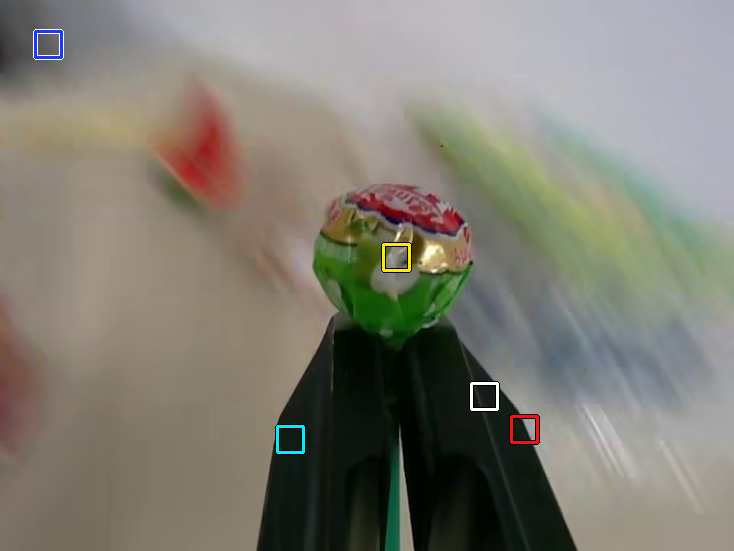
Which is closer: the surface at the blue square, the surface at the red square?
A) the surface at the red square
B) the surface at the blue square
A) the surface at the red square
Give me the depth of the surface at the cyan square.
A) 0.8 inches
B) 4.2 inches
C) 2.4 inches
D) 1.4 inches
C) 2.4 inches
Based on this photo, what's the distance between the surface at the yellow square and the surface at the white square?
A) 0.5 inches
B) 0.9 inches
B) 0.9 inches
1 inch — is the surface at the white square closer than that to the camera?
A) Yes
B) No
B) No
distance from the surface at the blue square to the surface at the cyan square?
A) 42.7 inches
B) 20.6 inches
A) 42.7 inches
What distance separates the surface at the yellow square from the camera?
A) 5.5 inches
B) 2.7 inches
B) 2.7 inches
